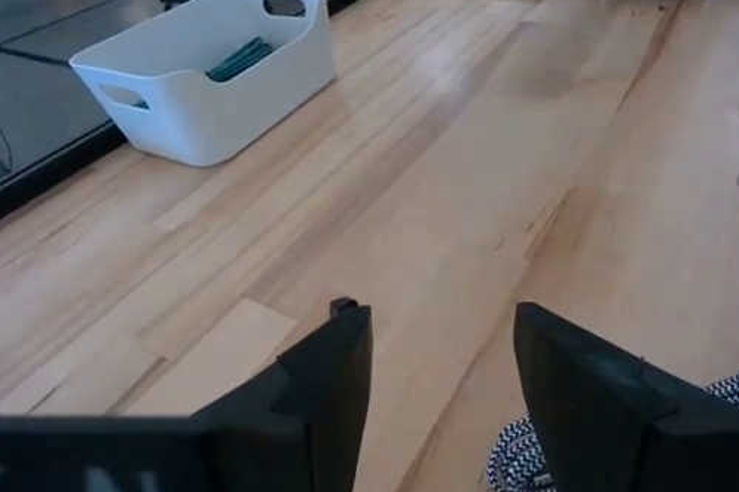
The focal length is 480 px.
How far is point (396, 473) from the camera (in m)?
0.197
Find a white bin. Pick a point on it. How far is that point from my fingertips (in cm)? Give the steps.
Where the fingertips would meet: at (451, 328), depth ≈ 11.0 cm
White bin: at (202, 118), depth ≈ 36.8 cm
Ahead = object depth − fingertip depth = 36.8 − 11.0 = 25.8 cm
Right of the fingertips ≈ -16.6 cm
Down from the fingertips ≈ -11.6 cm
Total distance = √(ahead² + right² + down²) = √(25.8² + (-16.6)² + (-11.6)²) = 32.8 cm
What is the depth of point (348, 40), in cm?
55.7
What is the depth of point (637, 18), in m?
0.489
